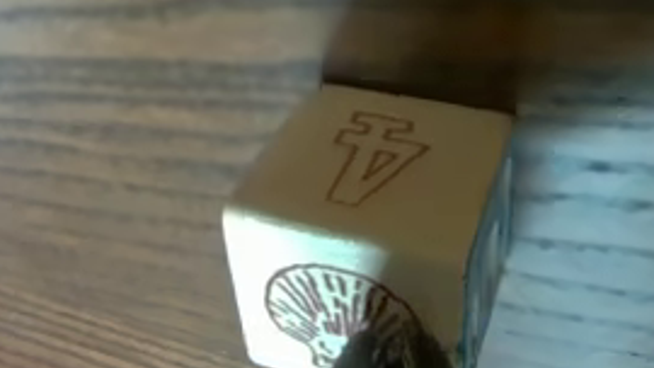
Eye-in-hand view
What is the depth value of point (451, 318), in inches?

Its depth is about 3.7 in.

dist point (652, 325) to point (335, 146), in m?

~0.058 m

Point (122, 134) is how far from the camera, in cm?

About 14.6 cm.

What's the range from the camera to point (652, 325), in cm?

It's about 12.1 cm away.

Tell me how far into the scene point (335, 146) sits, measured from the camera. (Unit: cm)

It's roughly 10.6 cm from the lens.

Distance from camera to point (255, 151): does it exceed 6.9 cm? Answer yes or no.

Yes.

